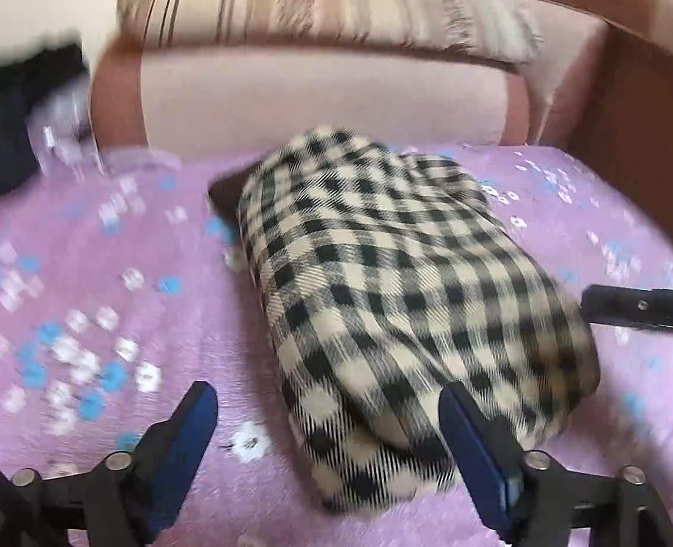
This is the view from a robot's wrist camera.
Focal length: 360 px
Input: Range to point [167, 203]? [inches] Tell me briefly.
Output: Around 14.4 inches.
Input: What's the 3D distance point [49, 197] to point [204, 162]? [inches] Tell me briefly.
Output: approx 8.6 inches
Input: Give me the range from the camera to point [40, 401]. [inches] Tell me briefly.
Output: Around 7.3 inches.
